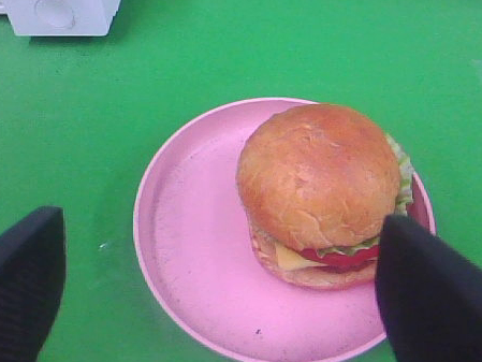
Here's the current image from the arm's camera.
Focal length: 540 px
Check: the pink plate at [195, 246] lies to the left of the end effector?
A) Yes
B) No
A)
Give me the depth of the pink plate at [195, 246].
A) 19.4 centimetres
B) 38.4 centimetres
B)
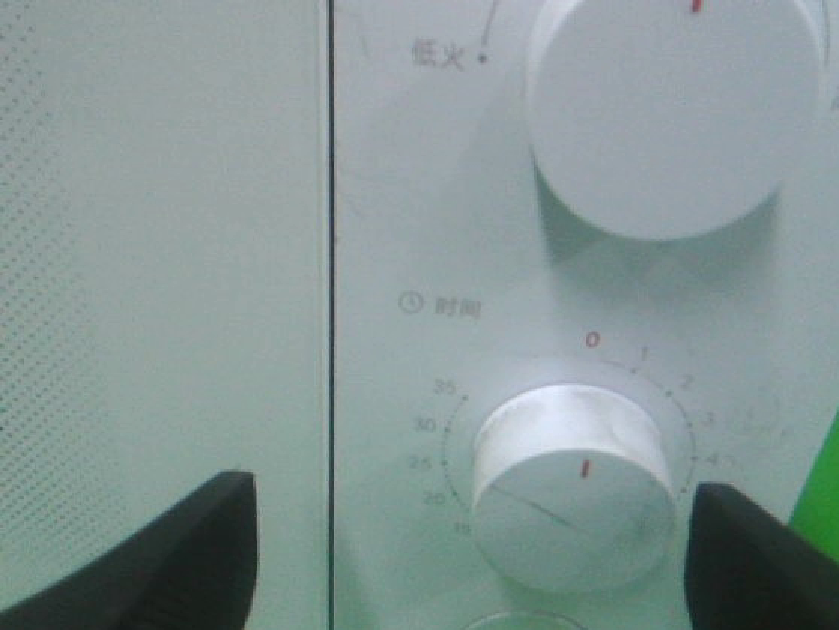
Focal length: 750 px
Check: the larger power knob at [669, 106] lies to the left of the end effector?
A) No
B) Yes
A)
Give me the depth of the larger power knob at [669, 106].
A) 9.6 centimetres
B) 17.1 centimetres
A)
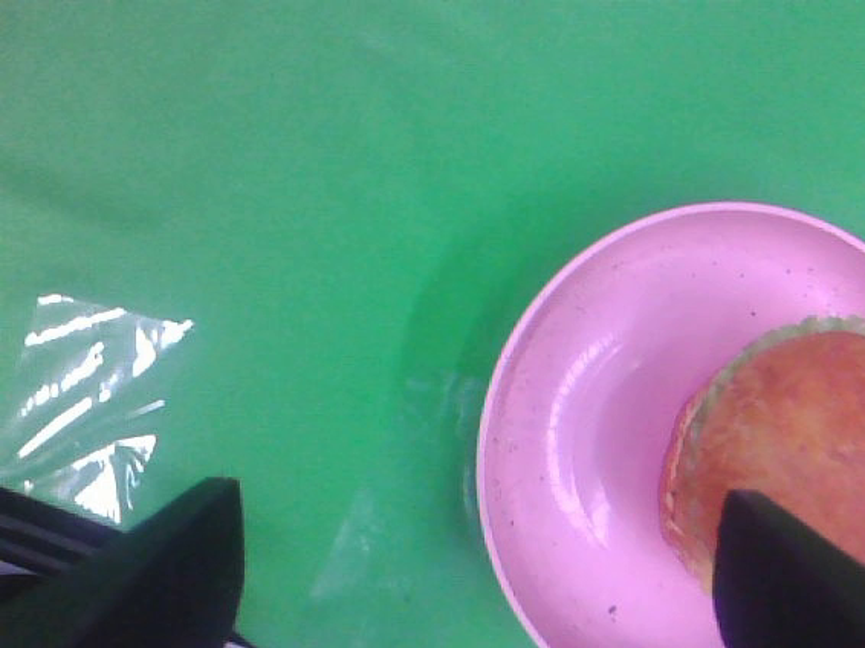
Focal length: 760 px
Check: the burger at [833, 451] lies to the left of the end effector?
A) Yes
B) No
B)
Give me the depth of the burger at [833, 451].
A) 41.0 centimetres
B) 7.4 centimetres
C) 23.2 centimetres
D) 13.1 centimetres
C)
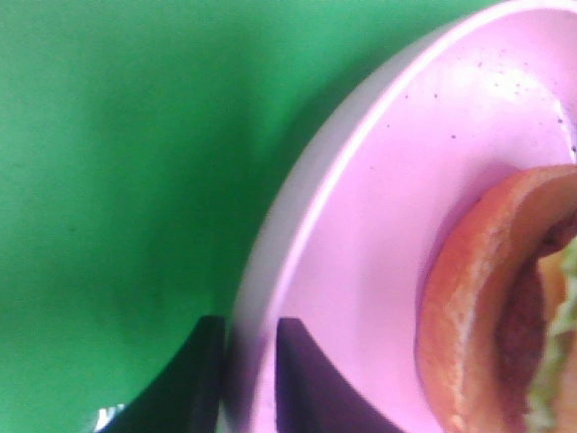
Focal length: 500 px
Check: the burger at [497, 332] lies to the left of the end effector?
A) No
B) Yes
A)
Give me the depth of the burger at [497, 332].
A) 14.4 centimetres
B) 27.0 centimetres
A)
